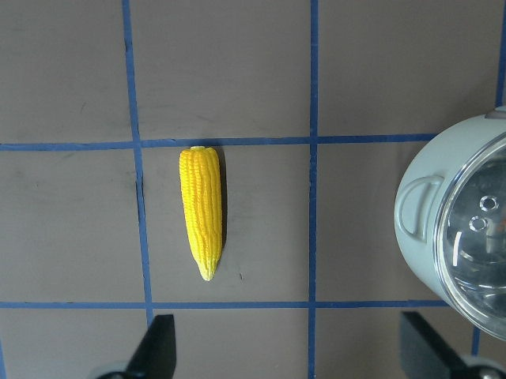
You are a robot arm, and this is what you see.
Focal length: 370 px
Prompt: Which direction, left or right, aligns the end effector with the lid @ (470, 236)?
Response: right

Prompt: Looking at the wrist camera feed, what's the up/down separation between the corn @ (199, 165) and the gripper's pointing line? Measure in centimeters. Just the number. Count down as positive.
Response: -5.8

Prompt: Do we move right or left to line up with the corn @ (199, 165)?
Response: left

Prompt: 70 centimeters forward along the gripper axis — would that still leave it short of the lid @ (470, 236)? Answer yes or no.
Response: no

